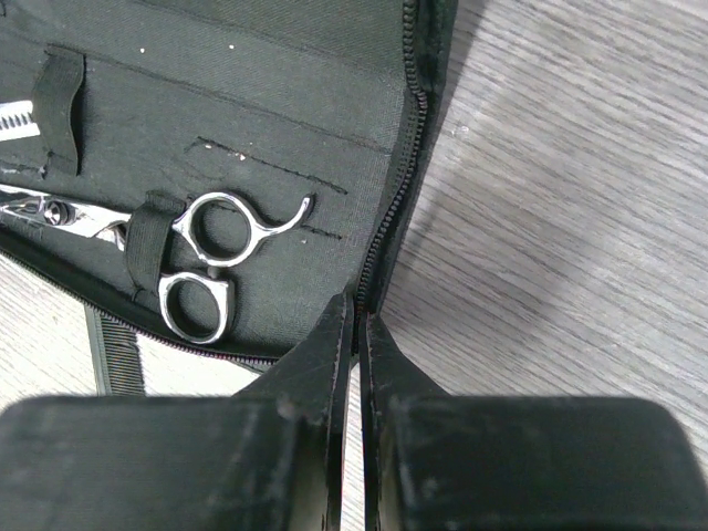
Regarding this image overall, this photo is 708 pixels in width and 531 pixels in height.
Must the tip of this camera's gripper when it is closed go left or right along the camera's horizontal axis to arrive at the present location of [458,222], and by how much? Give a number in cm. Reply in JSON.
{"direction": "right", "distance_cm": 2.9}

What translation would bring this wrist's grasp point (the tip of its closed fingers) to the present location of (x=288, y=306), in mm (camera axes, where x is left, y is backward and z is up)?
(23, -9, 4)

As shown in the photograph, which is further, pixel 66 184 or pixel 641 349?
pixel 66 184

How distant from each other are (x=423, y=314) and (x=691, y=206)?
0.076 meters

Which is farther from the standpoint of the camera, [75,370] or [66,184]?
[75,370]

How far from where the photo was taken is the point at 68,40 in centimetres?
16.6

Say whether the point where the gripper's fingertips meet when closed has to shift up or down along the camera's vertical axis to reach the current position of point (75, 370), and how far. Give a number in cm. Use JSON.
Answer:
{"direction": "down", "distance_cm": 2.9}

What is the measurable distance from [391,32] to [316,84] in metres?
0.025

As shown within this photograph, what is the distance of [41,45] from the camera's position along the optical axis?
17.1 centimetres

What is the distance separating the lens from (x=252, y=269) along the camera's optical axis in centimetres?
16.0

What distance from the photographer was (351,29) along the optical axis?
0.432ft

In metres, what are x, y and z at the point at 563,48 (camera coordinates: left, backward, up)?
(-0.052, -0.117, 0.054)

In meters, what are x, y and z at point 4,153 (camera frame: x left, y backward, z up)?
(0.134, -0.186, 0.043)

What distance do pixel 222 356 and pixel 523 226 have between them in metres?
0.109

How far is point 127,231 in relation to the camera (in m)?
0.169

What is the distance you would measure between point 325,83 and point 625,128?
0.264 ft

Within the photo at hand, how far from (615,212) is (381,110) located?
6.8 cm

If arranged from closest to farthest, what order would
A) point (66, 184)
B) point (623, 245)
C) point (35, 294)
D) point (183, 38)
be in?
1. point (623, 245)
2. point (183, 38)
3. point (66, 184)
4. point (35, 294)

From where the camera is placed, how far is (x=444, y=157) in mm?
134

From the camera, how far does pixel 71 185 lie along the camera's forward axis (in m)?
0.180

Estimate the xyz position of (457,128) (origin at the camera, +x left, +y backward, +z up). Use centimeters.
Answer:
(-2.9, -13.1, 3.8)

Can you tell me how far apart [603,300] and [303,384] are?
0.088 m

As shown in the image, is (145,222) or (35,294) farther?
(35,294)

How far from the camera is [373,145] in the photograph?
0.137m

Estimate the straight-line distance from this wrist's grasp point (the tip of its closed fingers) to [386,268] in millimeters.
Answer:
19

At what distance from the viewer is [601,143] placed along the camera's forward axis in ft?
0.390

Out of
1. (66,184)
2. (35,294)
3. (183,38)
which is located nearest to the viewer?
(183,38)
